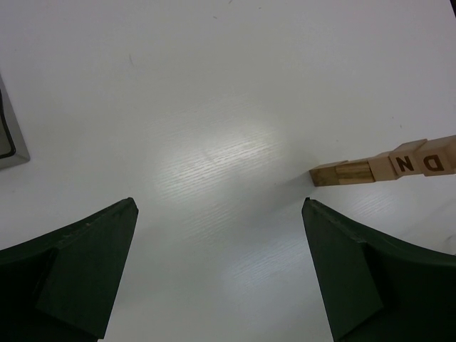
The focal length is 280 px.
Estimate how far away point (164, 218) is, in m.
0.36
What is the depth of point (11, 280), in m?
0.07
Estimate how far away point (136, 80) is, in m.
0.37
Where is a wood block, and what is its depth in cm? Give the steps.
Location: (402, 159)
Endpoints: (407, 142), (413, 174)
Span in the image = √((413 − 407)² + (174 − 142)²) = 33 px
Actual span ≈ 3.8 cm
Distance from the camera = focal length × actual span / span in the image = 280 × 3.8 / 33 = 32.2 cm
